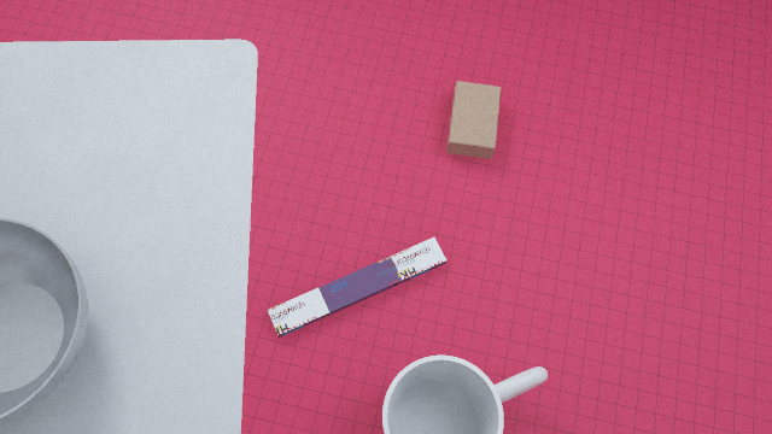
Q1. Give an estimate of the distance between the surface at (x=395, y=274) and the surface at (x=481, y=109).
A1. 6 inches

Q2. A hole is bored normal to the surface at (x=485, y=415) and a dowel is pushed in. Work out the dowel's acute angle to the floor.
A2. 5°

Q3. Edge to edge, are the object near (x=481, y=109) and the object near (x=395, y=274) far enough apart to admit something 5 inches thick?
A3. No

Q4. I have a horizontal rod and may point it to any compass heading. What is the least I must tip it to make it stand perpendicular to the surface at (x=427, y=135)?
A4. 90°

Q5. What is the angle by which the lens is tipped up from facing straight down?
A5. 23°

